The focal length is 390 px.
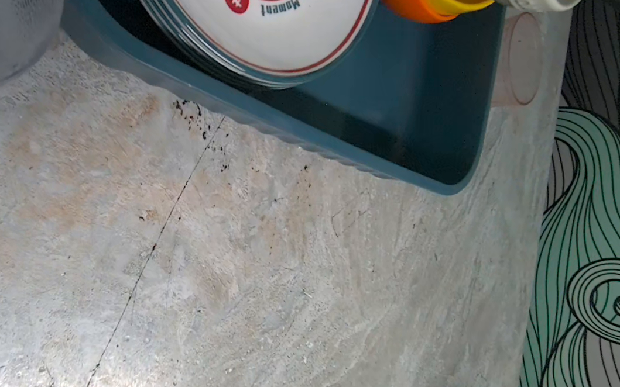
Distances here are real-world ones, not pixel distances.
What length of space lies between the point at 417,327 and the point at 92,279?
1.219 ft

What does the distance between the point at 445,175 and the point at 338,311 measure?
0.459 ft

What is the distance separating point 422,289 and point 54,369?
15.25 inches

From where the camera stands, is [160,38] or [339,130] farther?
[339,130]

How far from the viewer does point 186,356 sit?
0.831 feet

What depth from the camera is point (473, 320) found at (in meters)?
0.57

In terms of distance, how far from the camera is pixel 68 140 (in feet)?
0.63

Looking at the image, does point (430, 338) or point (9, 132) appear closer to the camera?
point (9, 132)

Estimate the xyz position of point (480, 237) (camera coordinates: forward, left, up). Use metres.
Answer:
(0.572, -0.202, -0.054)

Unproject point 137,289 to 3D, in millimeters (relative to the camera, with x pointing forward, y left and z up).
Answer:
(224, 106, -56)

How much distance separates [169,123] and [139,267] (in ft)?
0.28

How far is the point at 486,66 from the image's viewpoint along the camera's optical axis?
38.5 centimetres

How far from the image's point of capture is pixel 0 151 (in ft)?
0.54

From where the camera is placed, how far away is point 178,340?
0.25 metres

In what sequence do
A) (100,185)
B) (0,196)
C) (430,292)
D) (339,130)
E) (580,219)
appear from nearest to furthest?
(0,196), (100,185), (339,130), (430,292), (580,219)

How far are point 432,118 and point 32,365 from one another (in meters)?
0.37

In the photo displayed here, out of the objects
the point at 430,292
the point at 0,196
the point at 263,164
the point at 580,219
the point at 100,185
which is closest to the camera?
the point at 0,196

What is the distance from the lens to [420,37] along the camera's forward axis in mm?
423

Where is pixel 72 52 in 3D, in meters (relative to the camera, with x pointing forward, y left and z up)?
(0.191, 0.127, 0.072)

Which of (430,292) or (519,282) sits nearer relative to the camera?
(430,292)

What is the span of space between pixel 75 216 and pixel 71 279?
0.111 ft

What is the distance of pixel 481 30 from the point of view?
1.291 feet

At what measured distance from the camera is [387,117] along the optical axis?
403 mm
